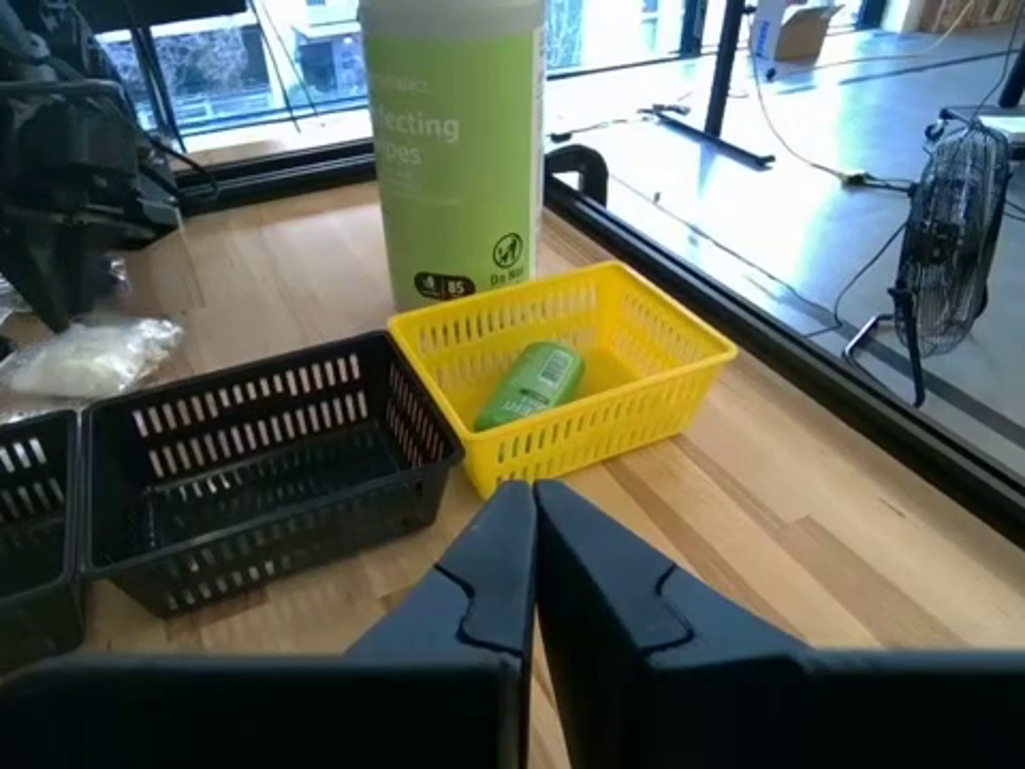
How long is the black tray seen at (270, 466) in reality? 0.153 m
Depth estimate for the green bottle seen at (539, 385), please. 0.377 m
